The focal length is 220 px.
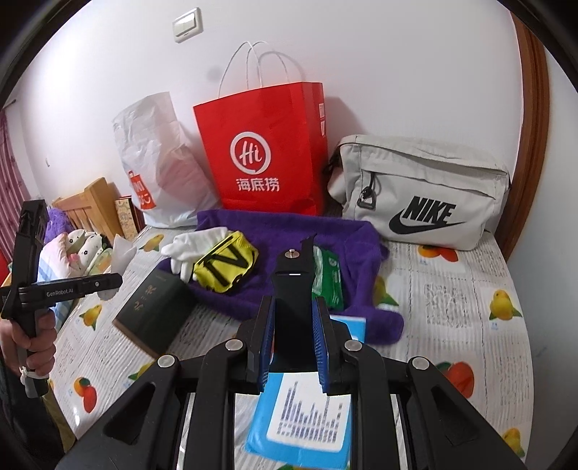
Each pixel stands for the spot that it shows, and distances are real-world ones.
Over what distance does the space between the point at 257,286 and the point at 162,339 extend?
0.555 ft

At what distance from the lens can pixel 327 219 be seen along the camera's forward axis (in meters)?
0.400

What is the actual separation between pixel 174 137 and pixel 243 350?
0.475 meters

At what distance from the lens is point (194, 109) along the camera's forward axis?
0.349 metres

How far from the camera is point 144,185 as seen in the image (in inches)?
15.59

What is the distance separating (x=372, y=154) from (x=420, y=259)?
0.644 feet

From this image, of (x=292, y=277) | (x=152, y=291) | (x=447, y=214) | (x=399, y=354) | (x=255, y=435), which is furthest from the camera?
(x=447, y=214)

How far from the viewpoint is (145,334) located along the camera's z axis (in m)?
0.226

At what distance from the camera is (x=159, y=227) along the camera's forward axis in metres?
0.527

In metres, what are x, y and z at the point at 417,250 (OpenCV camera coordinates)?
(0.223, 0.009, 0.361)

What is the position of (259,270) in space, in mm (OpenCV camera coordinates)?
(-57, 41, 365)

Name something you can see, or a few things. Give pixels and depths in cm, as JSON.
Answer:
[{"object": "blue box", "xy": [299, 416], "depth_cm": 14.8}, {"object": "towel", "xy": [274, 223], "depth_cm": 43.5}, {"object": "gloves", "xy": [191, 246], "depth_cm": 35.4}, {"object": "dark green book", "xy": [155, 310], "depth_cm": 24.8}, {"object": "green packet", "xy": [330, 278], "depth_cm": 29.9}, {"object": "screw", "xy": [292, 254], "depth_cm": 12.5}]

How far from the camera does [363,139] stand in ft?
1.063

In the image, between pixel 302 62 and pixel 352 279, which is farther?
pixel 302 62

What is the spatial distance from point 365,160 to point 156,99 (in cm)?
42.3

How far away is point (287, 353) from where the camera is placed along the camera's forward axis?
0.348 ft

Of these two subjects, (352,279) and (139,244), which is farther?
(139,244)

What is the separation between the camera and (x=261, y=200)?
44.3 cm
